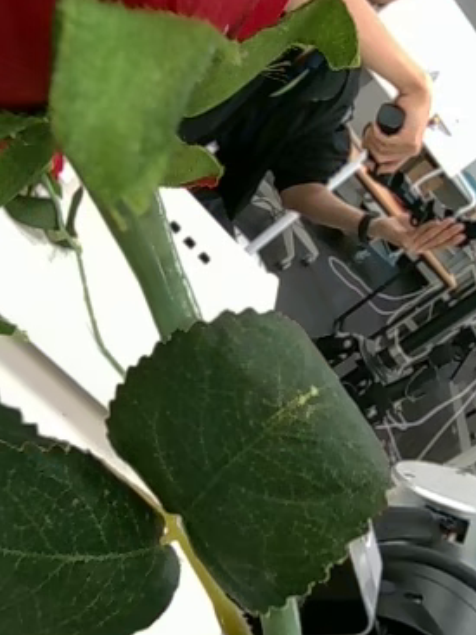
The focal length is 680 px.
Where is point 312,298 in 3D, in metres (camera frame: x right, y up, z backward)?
(0.401, 0.101, -3.634)

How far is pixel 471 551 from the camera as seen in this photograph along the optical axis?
28.9 centimetres

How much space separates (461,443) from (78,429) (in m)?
3.17

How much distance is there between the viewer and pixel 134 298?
75.6cm

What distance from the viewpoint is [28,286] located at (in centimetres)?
63.8

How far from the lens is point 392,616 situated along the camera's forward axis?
0.698ft

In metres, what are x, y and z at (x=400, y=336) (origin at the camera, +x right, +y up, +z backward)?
(0.264, -0.031, -1.091)

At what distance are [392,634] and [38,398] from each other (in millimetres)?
420

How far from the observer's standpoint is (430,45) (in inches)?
104.72

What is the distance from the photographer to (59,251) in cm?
69.5

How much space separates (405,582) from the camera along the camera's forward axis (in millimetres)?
237

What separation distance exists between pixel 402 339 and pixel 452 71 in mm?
2005

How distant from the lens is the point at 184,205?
785 mm

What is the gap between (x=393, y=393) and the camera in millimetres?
995

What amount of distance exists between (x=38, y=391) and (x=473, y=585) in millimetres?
420

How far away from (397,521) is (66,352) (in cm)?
39.9

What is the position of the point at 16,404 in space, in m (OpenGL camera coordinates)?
(-0.176, -0.069, -0.550)
